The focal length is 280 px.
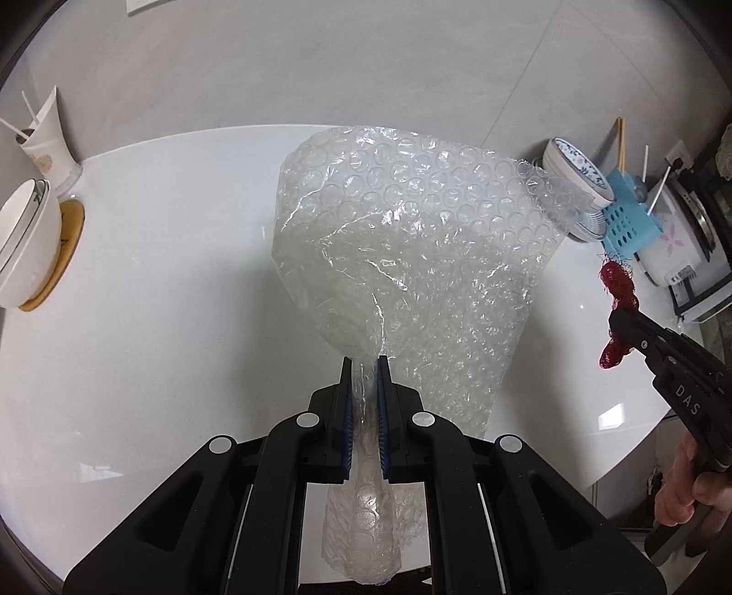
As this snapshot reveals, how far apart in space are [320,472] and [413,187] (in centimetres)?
15.3

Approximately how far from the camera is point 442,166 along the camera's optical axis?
6.42 inches

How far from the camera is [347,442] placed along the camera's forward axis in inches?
2.94

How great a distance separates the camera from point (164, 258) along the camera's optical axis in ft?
0.78

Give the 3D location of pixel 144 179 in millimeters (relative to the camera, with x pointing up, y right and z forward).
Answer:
(168, -301, 272)

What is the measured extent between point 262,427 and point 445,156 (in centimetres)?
24.1

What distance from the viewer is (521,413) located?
24.0cm

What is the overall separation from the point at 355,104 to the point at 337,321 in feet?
1.14

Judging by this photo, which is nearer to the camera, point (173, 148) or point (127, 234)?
point (127, 234)

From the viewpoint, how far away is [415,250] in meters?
0.15

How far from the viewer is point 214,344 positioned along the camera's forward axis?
216 mm

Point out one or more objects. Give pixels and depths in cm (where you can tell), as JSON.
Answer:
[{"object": "bubble wrap", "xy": [412, 256], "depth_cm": 14.8}, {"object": "rice cooker", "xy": [677, 238]}, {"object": "patterned bowl", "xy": [579, 172], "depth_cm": 30.2}]

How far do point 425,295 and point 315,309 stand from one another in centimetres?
5.7

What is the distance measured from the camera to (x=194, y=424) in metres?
0.19

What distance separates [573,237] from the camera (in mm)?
380

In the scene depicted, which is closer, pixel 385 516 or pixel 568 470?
pixel 385 516

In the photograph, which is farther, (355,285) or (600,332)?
(600,332)

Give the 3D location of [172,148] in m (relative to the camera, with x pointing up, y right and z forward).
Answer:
(0.226, -0.283, 0.302)
